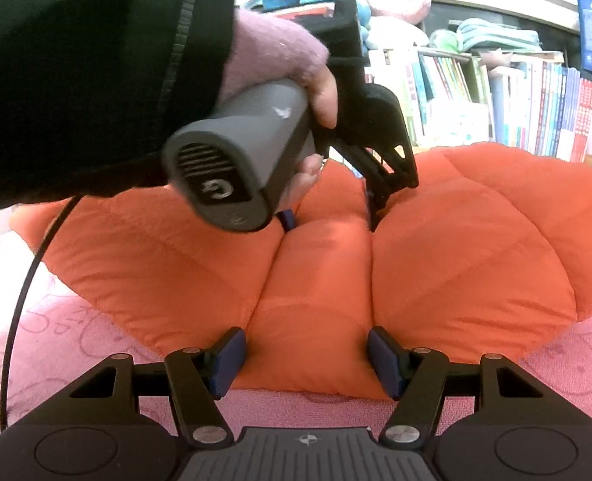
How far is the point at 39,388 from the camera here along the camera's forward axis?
0.440 ft

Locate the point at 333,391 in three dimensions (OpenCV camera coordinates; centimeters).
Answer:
(1.6, 6.5, 13.2)

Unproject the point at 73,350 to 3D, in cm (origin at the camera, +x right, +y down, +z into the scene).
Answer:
(-14.6, 6.8, 16.9)

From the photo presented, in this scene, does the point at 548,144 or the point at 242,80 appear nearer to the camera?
the point at 242,80

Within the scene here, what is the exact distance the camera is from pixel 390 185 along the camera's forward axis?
244 mm

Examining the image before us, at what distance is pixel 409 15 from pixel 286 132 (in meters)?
0.687

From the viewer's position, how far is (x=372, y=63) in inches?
23.23

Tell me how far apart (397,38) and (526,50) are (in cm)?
29.4

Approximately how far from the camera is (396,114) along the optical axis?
0.194m

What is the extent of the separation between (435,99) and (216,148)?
570mm

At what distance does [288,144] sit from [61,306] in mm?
233

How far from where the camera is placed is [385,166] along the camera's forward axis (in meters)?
0.244

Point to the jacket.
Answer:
(476, 274)

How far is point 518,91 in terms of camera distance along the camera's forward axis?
0.485 m

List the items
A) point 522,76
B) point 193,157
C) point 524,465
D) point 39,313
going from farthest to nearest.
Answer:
1. point 522,76
2. point 39,313
3. point 193,157
4. point 524,465

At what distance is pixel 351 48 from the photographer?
0.156 m

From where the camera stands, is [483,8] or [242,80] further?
[483,8]

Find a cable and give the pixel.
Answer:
(19,309)

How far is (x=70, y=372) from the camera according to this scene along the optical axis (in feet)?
0.494
